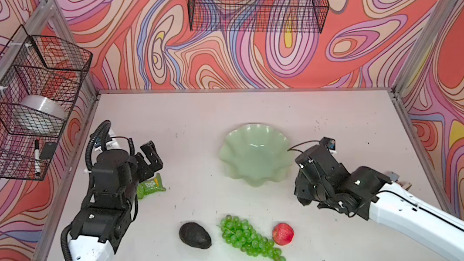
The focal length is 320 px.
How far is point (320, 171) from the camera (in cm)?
61.5
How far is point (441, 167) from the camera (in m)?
1.039
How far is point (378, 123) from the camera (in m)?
1.148
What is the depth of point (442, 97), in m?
1.026
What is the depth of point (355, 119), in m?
1.159
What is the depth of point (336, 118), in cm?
115.9
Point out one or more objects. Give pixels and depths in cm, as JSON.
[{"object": "red apple", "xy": [282, 233], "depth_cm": 83.4}, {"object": "green grape bunch", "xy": [238, 232], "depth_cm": 82.7}]
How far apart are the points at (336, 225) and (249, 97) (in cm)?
58.7
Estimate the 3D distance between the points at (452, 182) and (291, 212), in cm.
51.7
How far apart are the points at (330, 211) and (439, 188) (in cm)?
40.0
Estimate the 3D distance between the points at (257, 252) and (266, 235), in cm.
6.9
